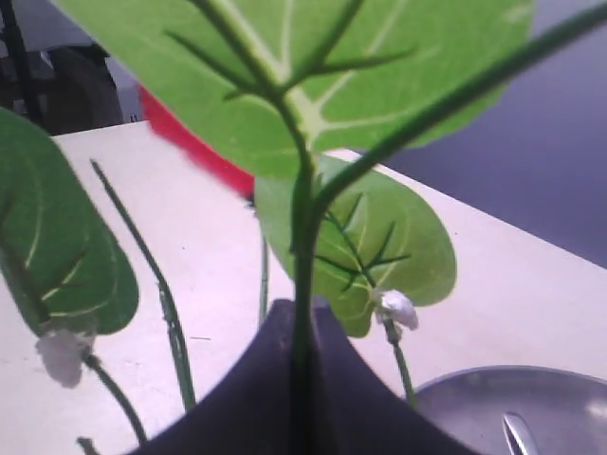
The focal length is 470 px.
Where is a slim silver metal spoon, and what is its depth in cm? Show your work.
Position in the image: (517, 422)
Edge pixels: (507, 439), (530, 430)
Span in pixels = sqrt((530 - 507)^2 + (439 - 430)^2) = 25 px
Actual span: about 1.4 cm
Distance from the camera = focal length * actual span / span in pixels = 470 * 1.4 / 25 = 26.3 cm
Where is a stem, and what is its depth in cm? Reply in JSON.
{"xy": [169, 312], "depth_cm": 36.4}
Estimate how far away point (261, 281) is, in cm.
39.8
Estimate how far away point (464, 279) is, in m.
0.400
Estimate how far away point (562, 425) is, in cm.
27.4
